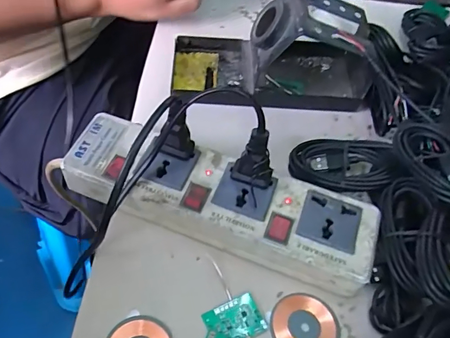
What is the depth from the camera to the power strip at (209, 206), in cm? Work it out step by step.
Edge pixels: (70, 148), (373, 259)
Physical size across the line of sight ≈ 22.2 cm
Size in pixels = sqrt((373 - 70)^2 + (259 - 148)^2) = 323 px
Focal length ≈ 410 px
Depth = focal length * physical size / size in pixels = 410 * 22.2 / 323 = 28.2 cm
